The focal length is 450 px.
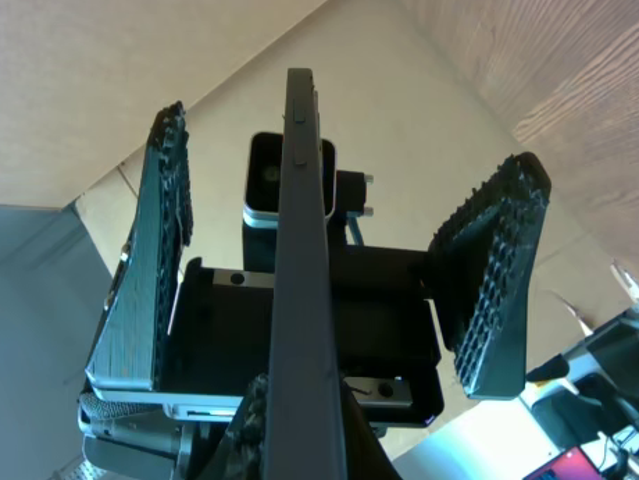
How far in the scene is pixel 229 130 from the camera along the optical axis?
0.96 metres

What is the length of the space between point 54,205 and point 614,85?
39.59 inches

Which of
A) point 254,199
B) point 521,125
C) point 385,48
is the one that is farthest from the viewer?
point 385,48

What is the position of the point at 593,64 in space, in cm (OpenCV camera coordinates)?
(28.9, -18.4, 47.3)

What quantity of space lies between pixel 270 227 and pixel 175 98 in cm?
73.5

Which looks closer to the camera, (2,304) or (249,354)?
(249,354)

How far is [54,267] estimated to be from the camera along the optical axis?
3.02 metres

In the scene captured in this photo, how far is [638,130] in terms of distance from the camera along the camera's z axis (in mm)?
486

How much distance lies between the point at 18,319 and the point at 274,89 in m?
2.67

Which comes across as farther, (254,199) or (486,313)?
(254,199)

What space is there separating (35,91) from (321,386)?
0.70 m

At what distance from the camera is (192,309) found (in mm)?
174

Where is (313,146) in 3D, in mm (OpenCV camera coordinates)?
(-2, -23, 111)

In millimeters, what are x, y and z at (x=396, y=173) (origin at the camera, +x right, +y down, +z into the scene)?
(157, -137, 926)

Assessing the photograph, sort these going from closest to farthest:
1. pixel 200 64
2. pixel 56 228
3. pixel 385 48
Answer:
1. pixel 200 64
2. pixel 385 48
3. pixel 56 228

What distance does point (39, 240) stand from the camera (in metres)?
2.98

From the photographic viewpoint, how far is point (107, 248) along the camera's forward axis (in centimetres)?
110.3

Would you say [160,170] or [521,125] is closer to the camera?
[160,170]

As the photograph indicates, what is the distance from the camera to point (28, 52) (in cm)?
53.3

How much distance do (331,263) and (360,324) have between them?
0.03 metres

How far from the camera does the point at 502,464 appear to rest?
318.3cm

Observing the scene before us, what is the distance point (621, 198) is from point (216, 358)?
65.9 centimetres

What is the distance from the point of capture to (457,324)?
165mm
